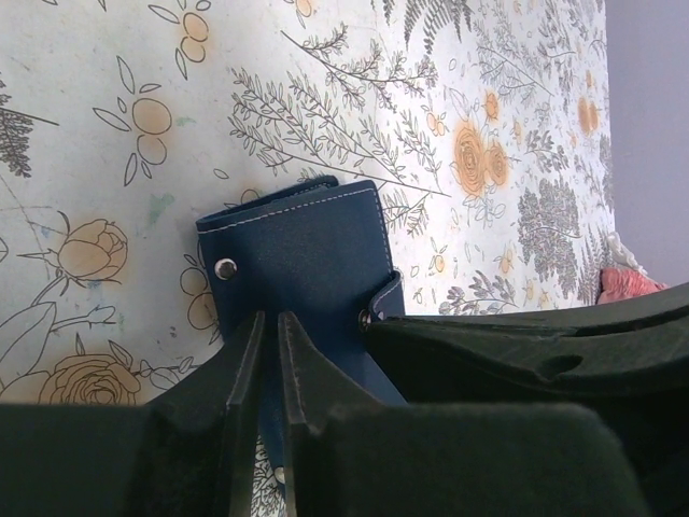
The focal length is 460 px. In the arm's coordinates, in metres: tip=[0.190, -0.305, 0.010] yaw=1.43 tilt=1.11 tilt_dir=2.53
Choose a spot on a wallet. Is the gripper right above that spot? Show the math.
Wallet: at (296, 247)
Where the gripper would land: (271, 321)
Error right in the picture ≈ 0.012 m
Error up in the picture ≈ 0.025 m
Picture right, in the arm's axes = (cos(yaw), sin(yaw)) = (cos(1.43), sin(1.43)) = (0.140, 0.990)
Picture up, in the arm's axes = (-sin(yaw), cos(yaw)) = (-0.990, 0.140)
Move = error right × picture right + error up × picture up = 0.012 × (0.140, 0.990) + 0.025 × (-0.990, 0.140) = (-0.023, 0.015) m
Goal = tip + move = (0.190, -0.305) + (-0.023, 0.015) = (0.167, -0.290) m
Distance to move = √((-0.023)² + 0.015²) = 0.027 m
Lined up (within 0.02 m)? 0.027 ≥ 0.02, so no
